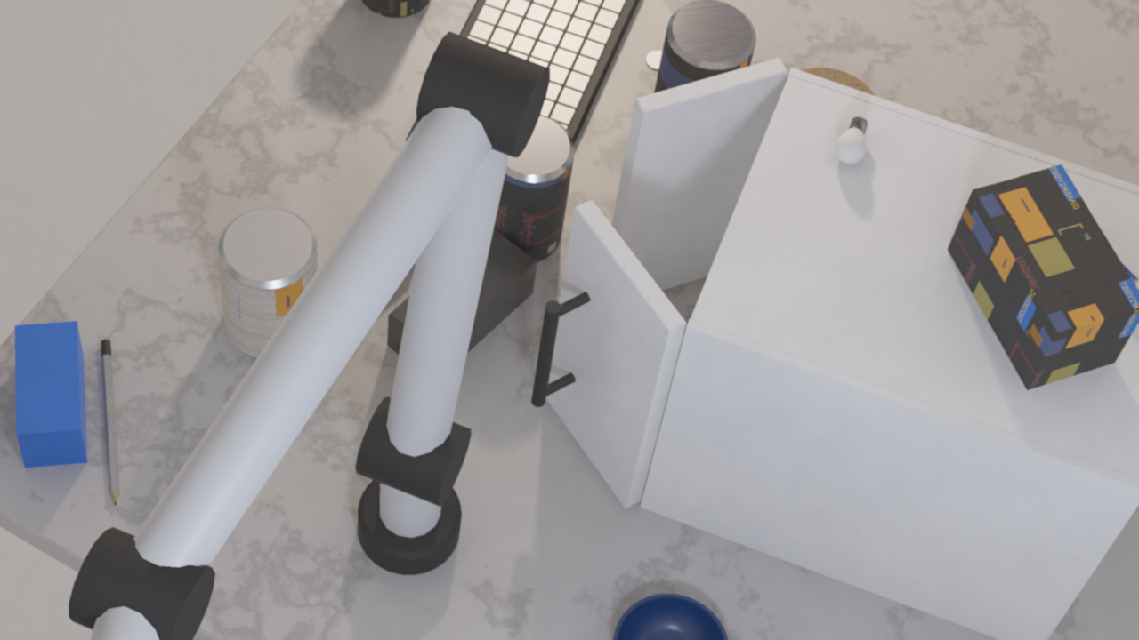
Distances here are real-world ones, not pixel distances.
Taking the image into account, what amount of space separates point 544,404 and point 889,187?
12.11 inches

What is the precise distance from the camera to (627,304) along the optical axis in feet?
4.89

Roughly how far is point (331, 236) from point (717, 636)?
0.46m

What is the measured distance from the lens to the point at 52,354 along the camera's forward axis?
5.370ft

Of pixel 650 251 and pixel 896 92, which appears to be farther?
pixel 896 92

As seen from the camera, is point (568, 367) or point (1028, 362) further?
point (568, 367)

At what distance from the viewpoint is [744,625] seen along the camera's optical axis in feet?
5.34

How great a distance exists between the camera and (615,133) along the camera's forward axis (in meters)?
1.86

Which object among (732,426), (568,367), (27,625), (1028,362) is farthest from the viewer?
(27,625)

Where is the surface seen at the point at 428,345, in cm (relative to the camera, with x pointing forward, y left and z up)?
(143.5, 9.3, -1.7)

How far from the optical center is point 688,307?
69.83 inches

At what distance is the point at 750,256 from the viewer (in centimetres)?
148.7

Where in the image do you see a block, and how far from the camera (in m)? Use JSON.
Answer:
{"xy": [50, 394], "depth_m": 1.618}

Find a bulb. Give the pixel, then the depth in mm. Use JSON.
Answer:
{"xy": [852, 141], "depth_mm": 1521}

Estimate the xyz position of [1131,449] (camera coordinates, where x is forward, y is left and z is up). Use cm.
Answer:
(143.3, -36.8, -8.5)

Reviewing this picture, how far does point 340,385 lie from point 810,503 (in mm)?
383

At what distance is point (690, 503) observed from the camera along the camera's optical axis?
1.64 meters

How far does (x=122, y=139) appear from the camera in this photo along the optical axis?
265.3 centimetres

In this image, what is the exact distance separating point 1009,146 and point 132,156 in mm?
1374
